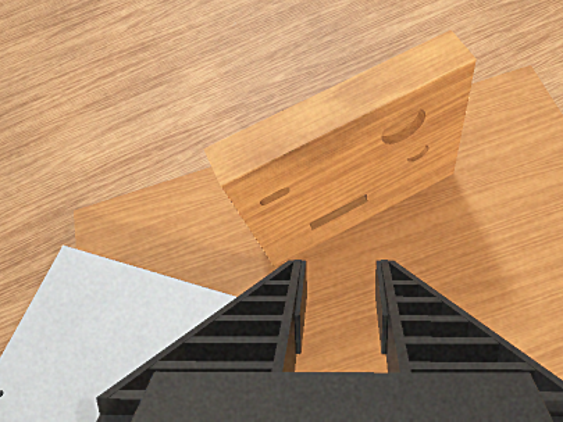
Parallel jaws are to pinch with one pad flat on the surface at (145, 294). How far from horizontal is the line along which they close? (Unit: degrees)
90 degrees
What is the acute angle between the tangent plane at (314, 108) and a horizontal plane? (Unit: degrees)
0 degrees
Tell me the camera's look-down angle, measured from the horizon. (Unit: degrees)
64 degrees
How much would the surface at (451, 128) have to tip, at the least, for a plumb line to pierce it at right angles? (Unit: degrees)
90 degrees
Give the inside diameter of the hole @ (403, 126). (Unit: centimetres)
3 cm
